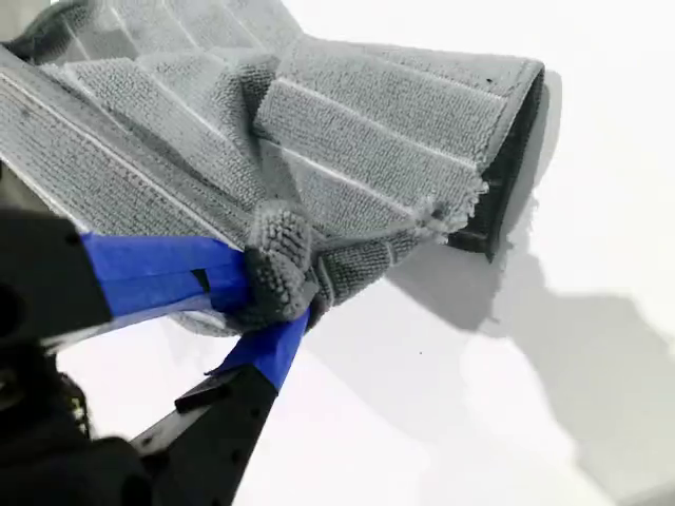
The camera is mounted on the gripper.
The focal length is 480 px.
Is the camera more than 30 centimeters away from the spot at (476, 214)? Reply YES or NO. NO.
